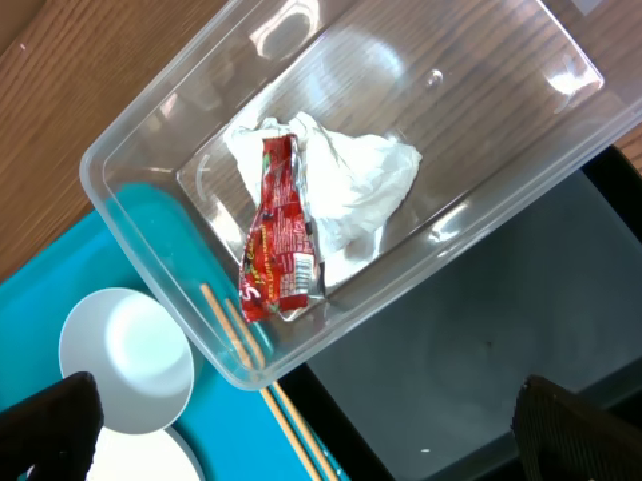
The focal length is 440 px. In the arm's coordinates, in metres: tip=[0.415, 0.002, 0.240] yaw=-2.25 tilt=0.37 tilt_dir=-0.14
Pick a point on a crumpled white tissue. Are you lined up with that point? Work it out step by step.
Crumpled white tissue: at (348, 187)
Spot straight below the gripper: (370, 249)
Gap right in the image ≈ -0.016 m
Gap up in the image ≈ 0.048 m
Image right, in the arm's axes = (cos(yaw), sin(yaw)) = (cos(-2.25), sin(-2.25)) = (-0.628, -0.778)
Image up, in the arm's axes = (-sin(yaw), cos(yaw)) = (0.778, -0.628)
Move = gap right × image right + gap up × image up = -0.016 × (-0.628, -0.778) + 0.048 × (0.778, -0.628) = (0.047, -0.018) m
Goal = tip + move = (0.415, 0.002) + (0.047, -0.018) = (0.462, -0.016) m
Distance to move = √(0.047² + (-0.018)²) = 0.050 m
Lined up (within 0.02 m)? 0.050 ≥ 0.02, so no
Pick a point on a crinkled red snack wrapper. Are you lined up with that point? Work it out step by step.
Crinkled red snack wrapper: at (280, 247)
Spot straight below the gripper: (370, 249)
Gap right in the image ≈ -0.064 m
Gap up in the image ≈ 0.003 m
Image right, in the arm's axes = (cos(yaw), sin(yaw)) = (cos(-2.25), sin(-2.25)) = (-0.628, -0.778)
Image up, in the arm's axes = (-sin(yaw), cos(yaw)) = (0.778, -0.628)
Move = gap right × image right + gap up × image up = -0.064 × (-0.628, -0.778) + 0.003 × (0.778, -0.628) = (0.043, 0.048) m
Goal = tip + move = (0.415, 0.002) + (0.043, 0.048) = (0.458, 0.050) m
Distance to move = √(0.043² + 0.048²) = 0.064 m
Lined up (within 0.02 m)? 0.064 ≥ 0.02, so no
